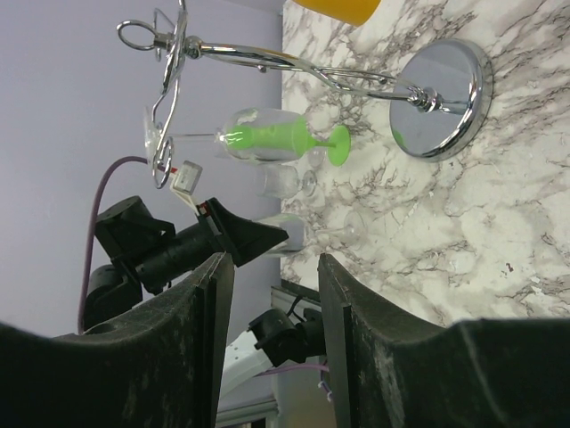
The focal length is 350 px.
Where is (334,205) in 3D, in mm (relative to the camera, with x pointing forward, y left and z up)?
(661, -88, 21)

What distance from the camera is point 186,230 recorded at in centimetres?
47.3

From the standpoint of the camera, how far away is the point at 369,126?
1.864 feet

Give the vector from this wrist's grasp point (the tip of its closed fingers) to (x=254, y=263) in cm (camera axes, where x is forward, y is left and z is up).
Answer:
(76.2, 8.1, -10.3)

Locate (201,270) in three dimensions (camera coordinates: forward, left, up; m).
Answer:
(0.121, 0.030, -0.019)

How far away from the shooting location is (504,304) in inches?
14.19

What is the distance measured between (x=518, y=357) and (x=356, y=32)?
0.67m

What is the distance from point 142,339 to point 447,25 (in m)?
0.50

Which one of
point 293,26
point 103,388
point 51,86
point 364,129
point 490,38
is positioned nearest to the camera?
point 103,388

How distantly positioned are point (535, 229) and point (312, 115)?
0.51 metres

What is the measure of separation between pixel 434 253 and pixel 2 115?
836 millimetres

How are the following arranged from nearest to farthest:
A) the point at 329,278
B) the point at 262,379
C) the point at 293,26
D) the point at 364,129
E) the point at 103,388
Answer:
1. the point at 103,388
2. the point at 329,278
3. the point at 364,129
4. the point at 293,26
5. the point at 262,379

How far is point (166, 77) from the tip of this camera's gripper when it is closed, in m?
0.23

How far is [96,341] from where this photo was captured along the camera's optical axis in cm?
5.4

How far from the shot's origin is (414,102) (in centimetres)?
42.5

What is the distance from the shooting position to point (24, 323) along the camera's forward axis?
0.69 m

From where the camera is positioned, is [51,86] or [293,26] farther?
[293,26]

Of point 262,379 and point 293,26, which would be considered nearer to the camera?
point 293,26

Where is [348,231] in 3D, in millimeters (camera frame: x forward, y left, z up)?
(617, -107, -26)

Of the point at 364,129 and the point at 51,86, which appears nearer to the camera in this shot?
the point at 364,129

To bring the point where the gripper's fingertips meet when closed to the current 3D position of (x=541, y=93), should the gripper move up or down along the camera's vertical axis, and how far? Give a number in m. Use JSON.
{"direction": "up", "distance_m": 0.138}

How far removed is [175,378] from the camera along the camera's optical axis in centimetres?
7.6

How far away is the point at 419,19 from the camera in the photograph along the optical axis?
0.47m

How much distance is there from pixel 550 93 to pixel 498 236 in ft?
0.48

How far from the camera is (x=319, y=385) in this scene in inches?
27.18

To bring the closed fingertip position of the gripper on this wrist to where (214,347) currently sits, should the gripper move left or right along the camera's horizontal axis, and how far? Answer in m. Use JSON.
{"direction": "left", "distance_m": 0.018}

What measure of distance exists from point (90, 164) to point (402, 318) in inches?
32.51
